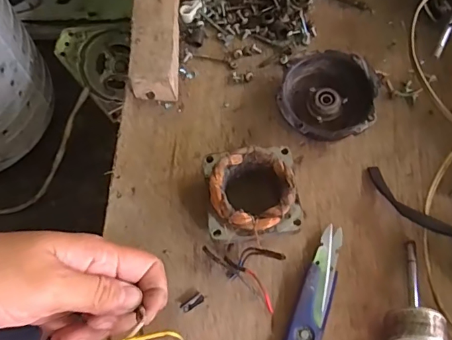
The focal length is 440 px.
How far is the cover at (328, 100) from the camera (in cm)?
41.4
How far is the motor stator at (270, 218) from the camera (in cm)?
36.5
